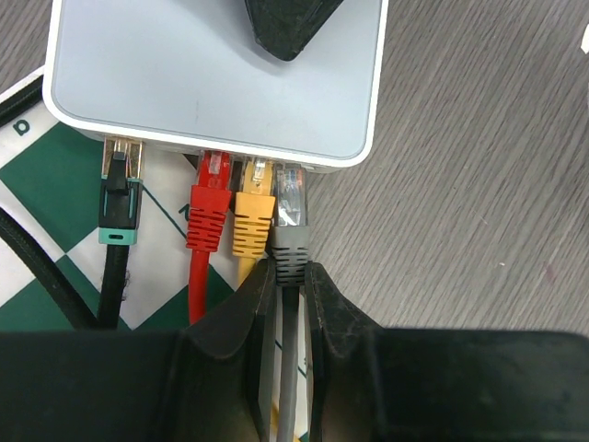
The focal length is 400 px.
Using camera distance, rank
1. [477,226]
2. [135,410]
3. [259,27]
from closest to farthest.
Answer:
[135,410] → [259,27] → [477,226]

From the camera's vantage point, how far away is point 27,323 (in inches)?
5.55

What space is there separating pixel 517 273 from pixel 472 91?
7.9 cm

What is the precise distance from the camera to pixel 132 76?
121 millimetres

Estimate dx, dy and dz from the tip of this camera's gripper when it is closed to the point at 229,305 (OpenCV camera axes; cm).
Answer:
(-1.3, 0.2, -5.1)

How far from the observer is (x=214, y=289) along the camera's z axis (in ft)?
0.49

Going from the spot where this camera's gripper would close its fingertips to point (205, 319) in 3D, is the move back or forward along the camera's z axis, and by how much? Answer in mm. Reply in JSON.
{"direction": "back", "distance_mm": 59}

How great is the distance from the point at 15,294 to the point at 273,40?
125 mm

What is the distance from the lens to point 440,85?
0.537 ft

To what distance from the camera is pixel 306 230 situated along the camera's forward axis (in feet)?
0.46

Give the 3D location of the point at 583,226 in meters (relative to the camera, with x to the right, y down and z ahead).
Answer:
(0.126, 0.002, 0.172)

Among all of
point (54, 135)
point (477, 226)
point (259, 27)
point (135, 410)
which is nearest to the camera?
point (135, 410)

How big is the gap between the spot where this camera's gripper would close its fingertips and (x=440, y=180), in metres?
0.07

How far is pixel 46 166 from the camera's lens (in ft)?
0.47

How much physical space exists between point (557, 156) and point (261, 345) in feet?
0.51

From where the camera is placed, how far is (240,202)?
0.13 meters

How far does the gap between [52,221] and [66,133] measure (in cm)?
3.2

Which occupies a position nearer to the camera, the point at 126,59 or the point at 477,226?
the point at 126,59

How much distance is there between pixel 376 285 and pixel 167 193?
8.9 cm

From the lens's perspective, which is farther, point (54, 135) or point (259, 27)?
point (54, 135)

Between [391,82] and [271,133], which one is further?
[391,82]

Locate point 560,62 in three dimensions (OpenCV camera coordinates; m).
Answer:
(0.116, -0.069, 0.171)

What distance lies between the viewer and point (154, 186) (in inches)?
5.77

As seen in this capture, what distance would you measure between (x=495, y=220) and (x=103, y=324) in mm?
156

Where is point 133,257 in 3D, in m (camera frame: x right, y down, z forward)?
(-0.059, 0.013, 0.146)

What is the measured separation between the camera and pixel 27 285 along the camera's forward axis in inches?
5.55

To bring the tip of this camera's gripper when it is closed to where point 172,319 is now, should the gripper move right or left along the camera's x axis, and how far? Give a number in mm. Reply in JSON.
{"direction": "left", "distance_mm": 42}
